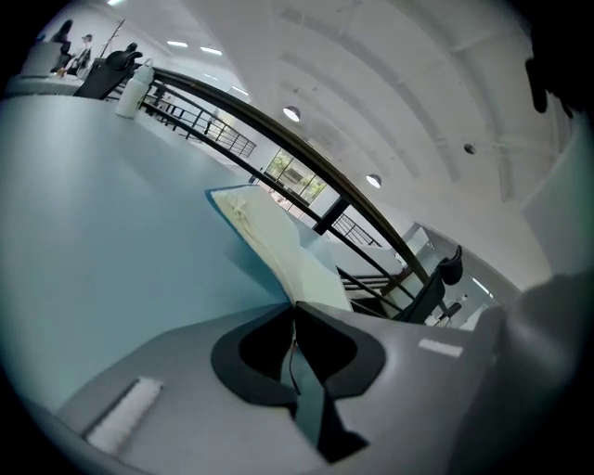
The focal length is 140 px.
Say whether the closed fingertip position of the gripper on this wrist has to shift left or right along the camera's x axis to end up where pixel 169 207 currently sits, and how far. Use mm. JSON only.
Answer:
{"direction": "left", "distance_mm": 179}

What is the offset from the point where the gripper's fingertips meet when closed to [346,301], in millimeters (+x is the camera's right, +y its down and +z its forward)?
(101, 84, 153)

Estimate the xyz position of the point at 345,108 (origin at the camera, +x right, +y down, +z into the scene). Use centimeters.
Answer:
(148.9, -363.7, 306.7)

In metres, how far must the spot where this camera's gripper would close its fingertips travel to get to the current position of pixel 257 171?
0.625

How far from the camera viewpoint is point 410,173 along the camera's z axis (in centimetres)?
338.0

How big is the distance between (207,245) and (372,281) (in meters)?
3.362

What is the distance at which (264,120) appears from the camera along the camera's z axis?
0.487m

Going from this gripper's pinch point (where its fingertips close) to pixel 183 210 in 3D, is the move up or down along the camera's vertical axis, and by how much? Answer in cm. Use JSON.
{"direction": "up", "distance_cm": 8.8}

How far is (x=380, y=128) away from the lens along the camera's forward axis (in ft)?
9.532

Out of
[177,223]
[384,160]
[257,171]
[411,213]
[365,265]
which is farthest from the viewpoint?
[384,160]

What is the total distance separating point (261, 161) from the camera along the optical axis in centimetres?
597.6

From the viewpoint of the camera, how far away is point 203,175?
0.968 feet

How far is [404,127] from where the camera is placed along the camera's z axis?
2343 mm

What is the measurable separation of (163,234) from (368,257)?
95.0 cm

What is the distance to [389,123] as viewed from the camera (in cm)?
258.6

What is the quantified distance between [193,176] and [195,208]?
0.131 m

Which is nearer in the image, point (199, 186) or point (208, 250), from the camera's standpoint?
point (208, 250)

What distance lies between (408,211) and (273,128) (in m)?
4.519

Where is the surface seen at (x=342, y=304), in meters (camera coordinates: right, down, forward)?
(0.092, 0.133, 0.239)

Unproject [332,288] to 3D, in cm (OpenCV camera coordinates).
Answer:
(7.9, 11.1, 26.8)

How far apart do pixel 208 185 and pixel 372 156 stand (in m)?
5.492

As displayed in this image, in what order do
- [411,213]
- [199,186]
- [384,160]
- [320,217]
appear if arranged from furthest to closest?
[384,160] → [411,213] → [320,217] → [199,186]

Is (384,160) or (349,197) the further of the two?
(384,160)

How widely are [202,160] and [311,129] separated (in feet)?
19.993

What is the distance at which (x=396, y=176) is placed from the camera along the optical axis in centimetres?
403.7

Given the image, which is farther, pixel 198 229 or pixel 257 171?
pixel 257 171

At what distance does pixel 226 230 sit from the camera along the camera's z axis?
0.658ft
